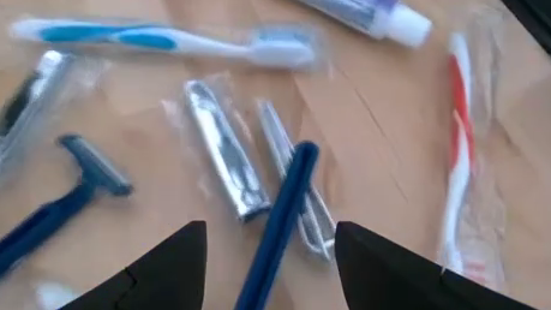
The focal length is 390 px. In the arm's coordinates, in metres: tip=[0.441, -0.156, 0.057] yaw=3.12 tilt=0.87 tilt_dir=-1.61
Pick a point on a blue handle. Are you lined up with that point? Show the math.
Blue handle: pixel (285, 214)
Going straight down, the gripper lands at: (264, 278)
Offset right in the picture ≈ 0.008 m
Offset up in the picture ≈ 0.024 m
Picture right, in the arm's axes = (cos(yaw), sin(yaw)) = (cos(3.12), sin(3.12)) = (-1.000, 0.022)
Picture up, in the arm's axes = (-sin(yaw), cos(yaw)) = (-0.022, -1.000)
Move = offset right × picture right + offset up × picture up = 0.008 × (-1.000, 0.022) + 0.024 × (-0.022, -1.000) = (-0.009, -0.024) m
New position = tip + move = (0.441, -0.156) + (-0.009, -0.024) = (0.432, -0.180) m
Distance to move = √((-0.009)² + (-0.024)²) = 0.026 m
Lined up (within 0.02 m)? 0.026 ≥ 0.02, so no
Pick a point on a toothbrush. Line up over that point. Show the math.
Toothbrush: pixel (279, 49)
Going straight down, the gripper lands at: (264, 278)
Offset right in the picture ≈ 0.011 m
Offset up in the picture ≈ 0.116 m
Picture right, in the arm's axes = (cos(yaw), sin(yaw)) = (cos(3.12), sin(3.12)) = (-1.000, 0.022)
Picture up, in the arm's axes = (-sin(yaw), cos(yaw)) = (-0.022, -1.000)
Move = offset right × picture right + offset up × picture up = 0.011 × (-1.000, 0.022) + 0.116 × (-0.022, -1.000) = (-0.014, -0.116) m
New position = tip + move = (0.441, -0.156) + (-0.014, -0.116) = (0.427, -0.272) m
Distance to move = √((-0.014)² + (-0.116)²) = 0.117 m
Already lined up (within 0.02 m)? 0.117 ≥ 0.02, so no
